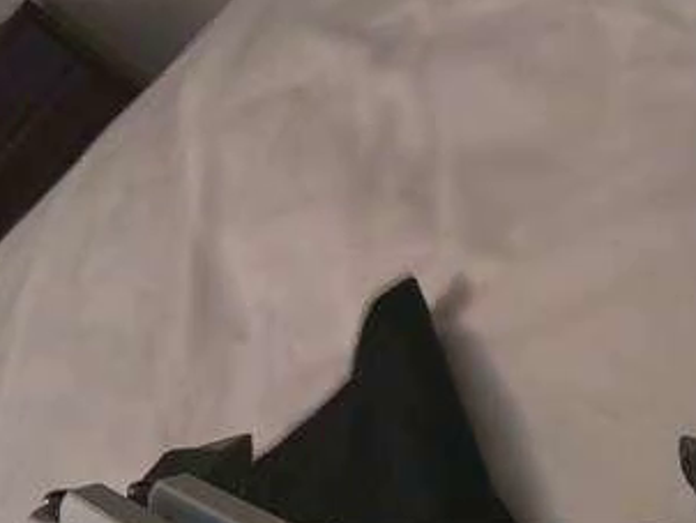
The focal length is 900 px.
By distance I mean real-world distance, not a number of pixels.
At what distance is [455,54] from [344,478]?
26.9 centimetres

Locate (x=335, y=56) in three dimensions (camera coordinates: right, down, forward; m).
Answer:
(-0.008, -0.150, 0.658)

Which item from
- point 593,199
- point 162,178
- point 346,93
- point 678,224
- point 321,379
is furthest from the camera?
point 162,178

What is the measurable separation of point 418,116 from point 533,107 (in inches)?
3.77

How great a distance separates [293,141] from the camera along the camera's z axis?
613mm

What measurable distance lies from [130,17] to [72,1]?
0.200 meters

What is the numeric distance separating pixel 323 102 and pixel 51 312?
0.410 metres

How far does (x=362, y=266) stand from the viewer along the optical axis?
0.443 metres

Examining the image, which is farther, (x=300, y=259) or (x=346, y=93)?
(x=346, y=93)

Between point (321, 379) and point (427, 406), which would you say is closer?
point (427, 406)

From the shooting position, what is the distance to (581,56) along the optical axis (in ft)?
1.364

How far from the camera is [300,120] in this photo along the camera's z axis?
2.059ft

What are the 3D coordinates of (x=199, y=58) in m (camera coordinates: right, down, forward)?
(-0.201, -0.278, 1.251)

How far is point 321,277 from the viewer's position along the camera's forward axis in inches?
18.66

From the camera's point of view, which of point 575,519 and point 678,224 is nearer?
point 575,519

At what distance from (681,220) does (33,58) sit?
2.814 m

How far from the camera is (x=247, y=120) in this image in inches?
27.96

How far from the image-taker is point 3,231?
9.714 ft

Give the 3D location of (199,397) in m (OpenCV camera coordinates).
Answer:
(-0.081, 0.075, 0.510)

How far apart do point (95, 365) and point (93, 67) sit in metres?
2.379

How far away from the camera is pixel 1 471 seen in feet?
2.276

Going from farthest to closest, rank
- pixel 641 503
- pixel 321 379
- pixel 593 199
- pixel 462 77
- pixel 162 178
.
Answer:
pixel 162 178 → pixel 462 77 → pixel 321 379 → pixel 593 199 → pixel 641 503

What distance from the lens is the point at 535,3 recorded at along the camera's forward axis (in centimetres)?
50.4
